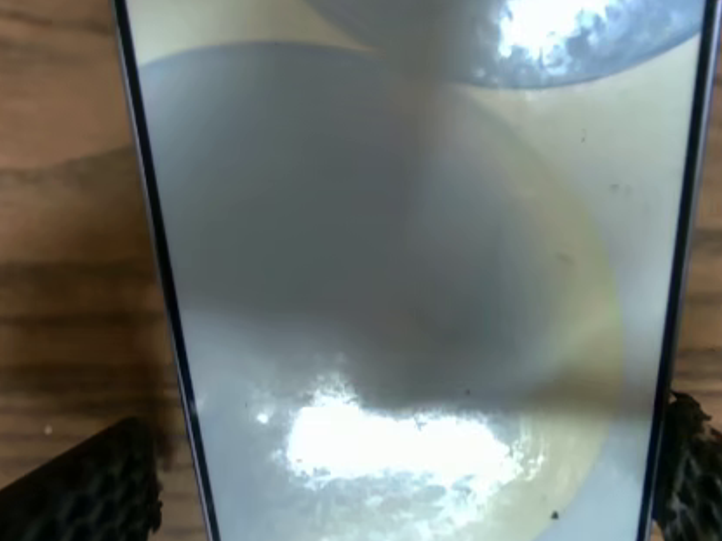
In the picture from the camera on the wrist, what's the up/down difference between the phone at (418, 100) and the gripper's direction line?
a) up by 6 centimetres
b) down by 6 centimetres
a

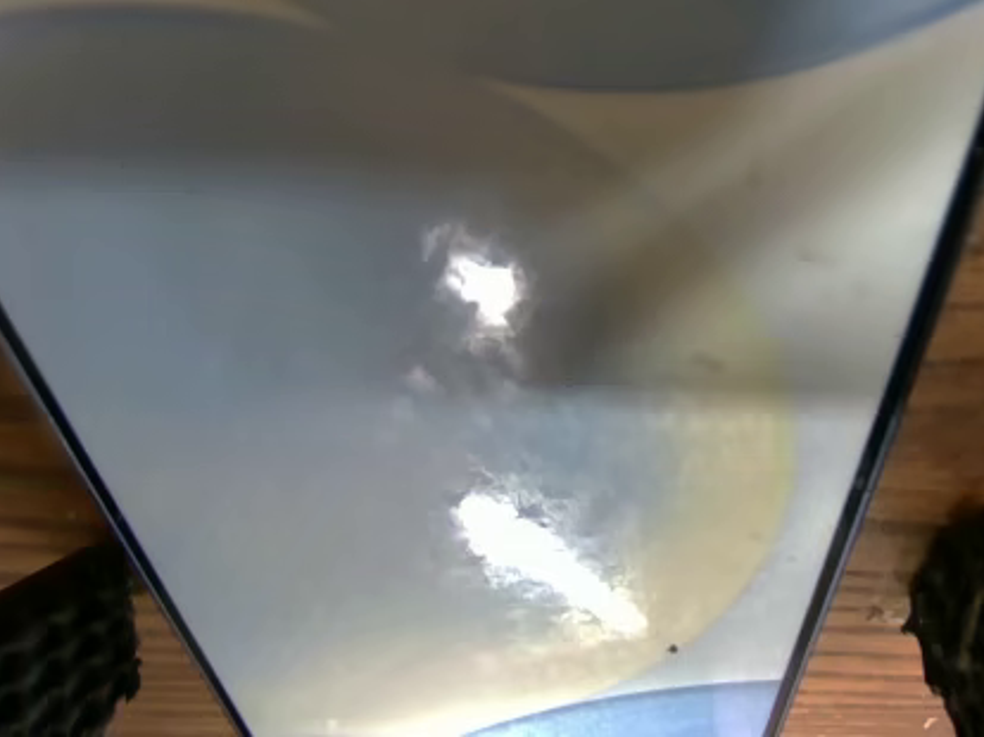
In the picture from the camera on the wrist, what's the up/down difference between the phone and the gripper's direction line?
a) up by 6 centimetres
b) down by 6 centimetres
a

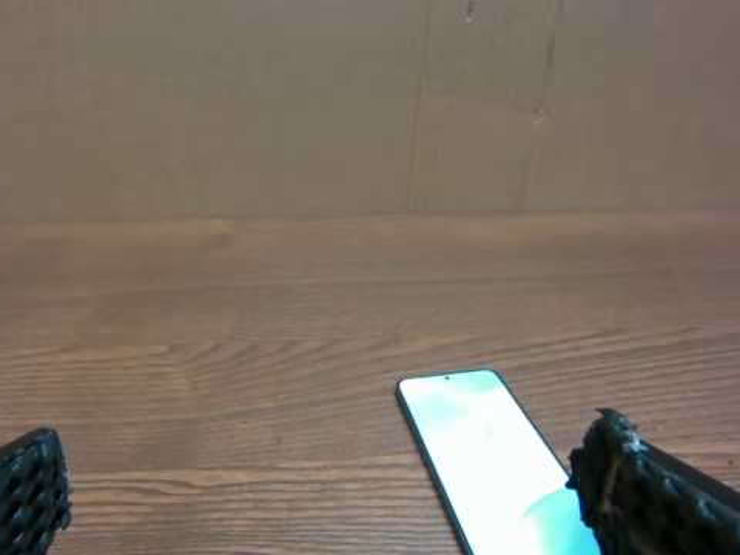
In the picture from the camera on the wrist, what's the up/down difference between the phone and the gripper's direction line?
a) up by 15 centimetres
b) down by 15 centimetres
b

